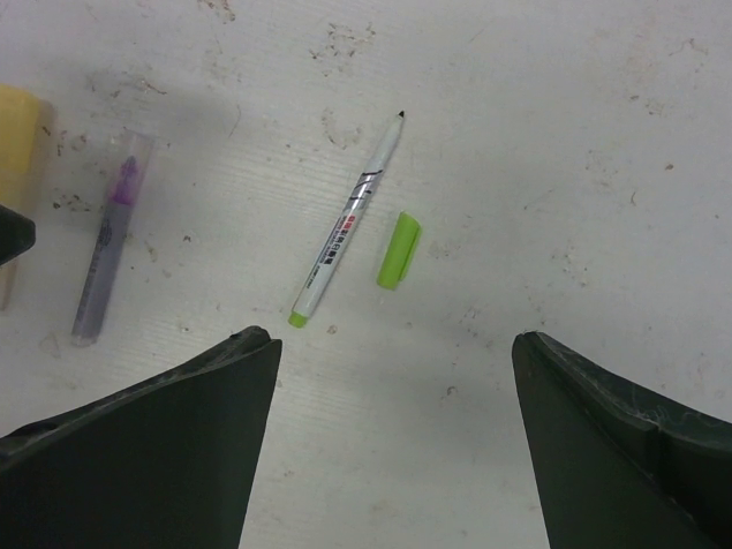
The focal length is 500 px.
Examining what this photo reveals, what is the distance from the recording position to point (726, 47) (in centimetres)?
27.8

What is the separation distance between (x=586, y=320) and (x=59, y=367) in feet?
0.987

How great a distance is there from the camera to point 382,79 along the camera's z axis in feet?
0.914

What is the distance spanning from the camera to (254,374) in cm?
12.9

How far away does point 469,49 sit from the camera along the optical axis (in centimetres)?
27.8

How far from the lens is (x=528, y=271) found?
0.286m

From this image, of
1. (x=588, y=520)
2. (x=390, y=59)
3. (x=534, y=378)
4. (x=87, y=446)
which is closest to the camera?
(x=87, y=446)

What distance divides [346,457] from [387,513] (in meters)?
0.043

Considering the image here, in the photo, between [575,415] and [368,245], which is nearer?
[575,415]

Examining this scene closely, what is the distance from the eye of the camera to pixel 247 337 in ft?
0.437

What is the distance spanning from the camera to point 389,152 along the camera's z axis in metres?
0.278

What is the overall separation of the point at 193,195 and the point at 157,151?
3.0 centimetres

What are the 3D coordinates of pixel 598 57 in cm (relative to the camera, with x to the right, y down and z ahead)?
(13.5, -12.6, 27.8)

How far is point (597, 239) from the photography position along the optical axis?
0.285m

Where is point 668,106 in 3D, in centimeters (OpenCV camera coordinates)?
(17.8, -9.9, 28.0)

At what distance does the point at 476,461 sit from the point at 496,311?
0.090 metres

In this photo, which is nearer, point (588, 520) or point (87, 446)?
point (87, 446)

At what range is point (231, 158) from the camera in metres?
0.281

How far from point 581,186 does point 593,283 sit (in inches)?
2.26

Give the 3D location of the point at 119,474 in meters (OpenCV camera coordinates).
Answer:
(-0.033, 0.027, 0.068)

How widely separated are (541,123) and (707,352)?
0.173 meters

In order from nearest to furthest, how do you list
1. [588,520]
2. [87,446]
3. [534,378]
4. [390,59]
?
[87,446] → [588,520] → [534,378] → [390,59]

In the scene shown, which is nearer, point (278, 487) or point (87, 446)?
point (87, 446)
